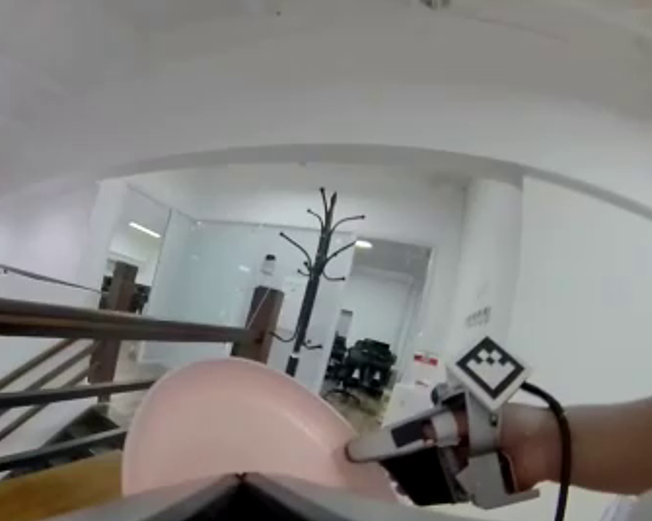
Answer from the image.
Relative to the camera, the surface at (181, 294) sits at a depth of 386.3 centimetres.
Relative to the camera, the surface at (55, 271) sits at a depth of 253.0 centimetres.
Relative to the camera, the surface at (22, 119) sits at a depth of 272.6 centimetres.
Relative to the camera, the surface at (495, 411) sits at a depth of 23.2 centimetres.
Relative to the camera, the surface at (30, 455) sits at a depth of 35.6 centimetres.
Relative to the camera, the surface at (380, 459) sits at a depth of 24.6 centimetres.
